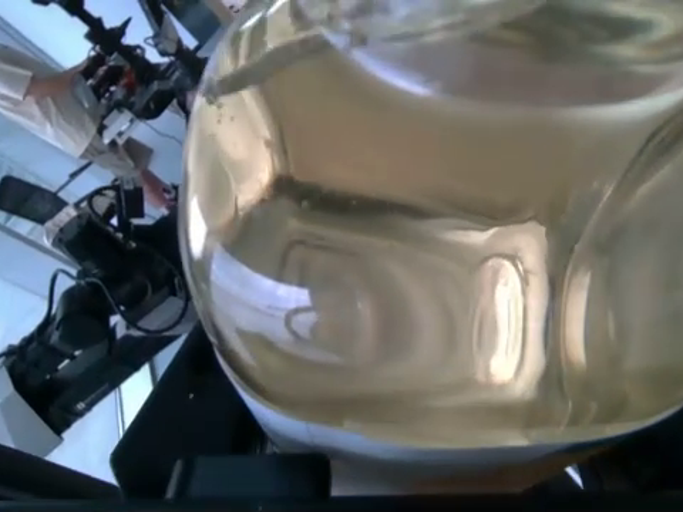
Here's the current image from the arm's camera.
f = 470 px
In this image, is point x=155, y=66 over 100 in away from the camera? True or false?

False.

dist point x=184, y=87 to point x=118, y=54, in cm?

About 31.0 cm.

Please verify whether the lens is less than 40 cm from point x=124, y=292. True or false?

False.

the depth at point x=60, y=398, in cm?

Its depth is about 54.1 cm.

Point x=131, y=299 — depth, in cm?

Its depth is about 51.4 cm.

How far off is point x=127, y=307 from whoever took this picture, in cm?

The camera is 51.4 cm from point x=127, y=307.

